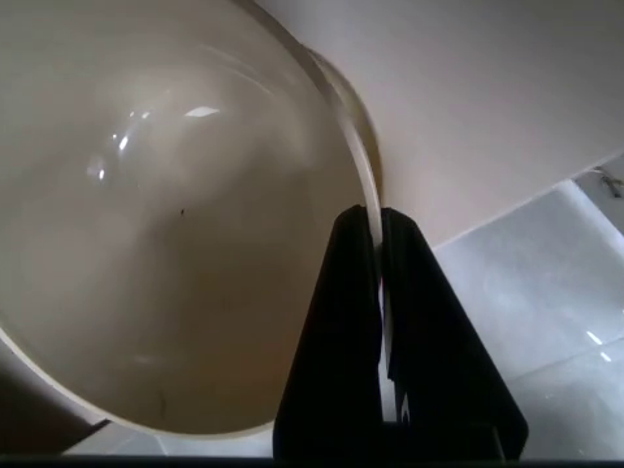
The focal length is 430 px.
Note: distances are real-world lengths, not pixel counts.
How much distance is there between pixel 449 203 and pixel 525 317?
461 millimetres

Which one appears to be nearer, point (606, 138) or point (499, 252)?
point (606, 138)

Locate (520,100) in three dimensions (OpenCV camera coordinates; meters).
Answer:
(0.098, -0.062, 0.191)

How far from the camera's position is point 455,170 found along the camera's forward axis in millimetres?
205

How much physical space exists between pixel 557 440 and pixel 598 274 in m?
0.242

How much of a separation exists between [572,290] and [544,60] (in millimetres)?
474

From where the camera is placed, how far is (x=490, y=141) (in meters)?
0.198

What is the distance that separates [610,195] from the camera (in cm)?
38.0

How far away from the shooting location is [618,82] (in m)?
0.179

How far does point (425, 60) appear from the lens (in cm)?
20.0

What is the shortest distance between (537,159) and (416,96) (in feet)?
0.213

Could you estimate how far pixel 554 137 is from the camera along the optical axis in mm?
190

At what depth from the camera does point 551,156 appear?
0.629ft

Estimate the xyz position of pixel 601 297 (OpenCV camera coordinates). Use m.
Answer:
(0.389, 0.085, 0.542)

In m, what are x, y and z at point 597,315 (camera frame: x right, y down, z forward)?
(0.386, 0.110, 0.545)

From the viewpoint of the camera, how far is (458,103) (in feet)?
0.654

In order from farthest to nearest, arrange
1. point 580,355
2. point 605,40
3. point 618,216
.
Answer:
1. point 580,355
2. point 618,216
3. point 605,40

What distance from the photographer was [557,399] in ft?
1.873

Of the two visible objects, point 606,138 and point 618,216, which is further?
point 618,216

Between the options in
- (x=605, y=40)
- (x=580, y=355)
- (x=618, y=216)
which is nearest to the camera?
(x=605, y=40)

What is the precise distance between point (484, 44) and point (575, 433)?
1.955 feet

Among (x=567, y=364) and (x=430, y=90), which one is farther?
(x=567, y=364)

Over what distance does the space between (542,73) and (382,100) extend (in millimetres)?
74
